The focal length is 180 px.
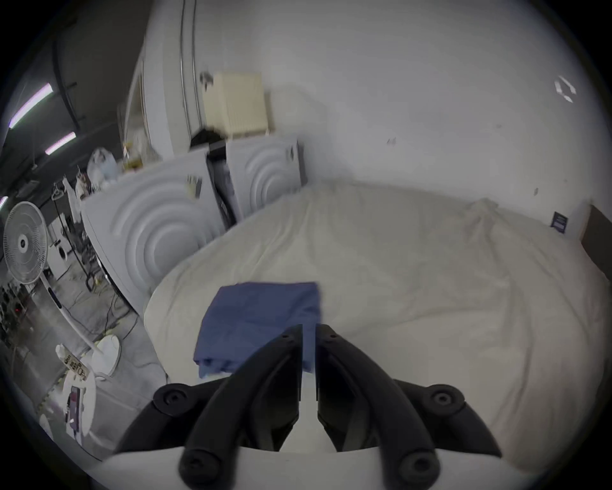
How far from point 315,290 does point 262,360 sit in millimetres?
282

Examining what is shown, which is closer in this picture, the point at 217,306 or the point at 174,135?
the point at 217,306

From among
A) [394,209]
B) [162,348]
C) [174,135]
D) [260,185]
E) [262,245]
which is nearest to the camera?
[162,348]

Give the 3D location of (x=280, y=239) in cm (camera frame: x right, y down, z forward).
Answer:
(-8.3, -1.9, 56.6)

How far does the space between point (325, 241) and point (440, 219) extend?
45.3 cm

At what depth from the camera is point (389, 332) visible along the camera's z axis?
262 mm

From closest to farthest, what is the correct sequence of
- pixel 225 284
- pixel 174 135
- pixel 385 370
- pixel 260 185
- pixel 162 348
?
1. pixel 385 370
2. pixel 162 348
3. pixel 225 284
4. pixel 260 185
5. pixel 174 135

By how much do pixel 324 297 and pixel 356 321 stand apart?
0.275 ft

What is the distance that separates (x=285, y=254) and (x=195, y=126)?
61.88 inches

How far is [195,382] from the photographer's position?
0.706 feet

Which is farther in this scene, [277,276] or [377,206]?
[377,206]

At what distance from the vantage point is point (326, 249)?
19.11 inches

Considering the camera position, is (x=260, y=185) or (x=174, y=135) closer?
(x=260, y=185)

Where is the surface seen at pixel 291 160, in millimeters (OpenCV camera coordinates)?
(-98, -542, 1082)

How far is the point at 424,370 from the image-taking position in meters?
0.19

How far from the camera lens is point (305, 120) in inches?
43.44

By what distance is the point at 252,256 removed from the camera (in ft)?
1.66

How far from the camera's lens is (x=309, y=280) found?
0.40 metres

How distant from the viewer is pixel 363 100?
0.82 meters

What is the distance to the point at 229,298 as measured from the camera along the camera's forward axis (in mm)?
365

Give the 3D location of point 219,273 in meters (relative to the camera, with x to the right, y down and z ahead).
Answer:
(-0.238, 0.077, 0.458)

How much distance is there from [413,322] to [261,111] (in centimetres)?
142.3

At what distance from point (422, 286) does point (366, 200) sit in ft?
1.73
